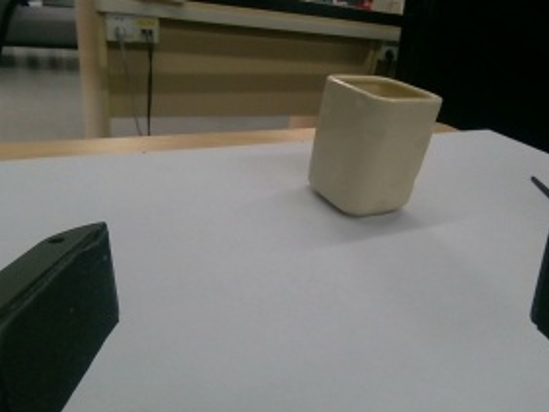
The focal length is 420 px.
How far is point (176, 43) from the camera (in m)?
1.525
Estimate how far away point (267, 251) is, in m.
0.318
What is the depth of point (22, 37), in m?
3.207
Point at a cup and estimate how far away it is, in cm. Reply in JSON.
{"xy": [378, 111], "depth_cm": 32.7}
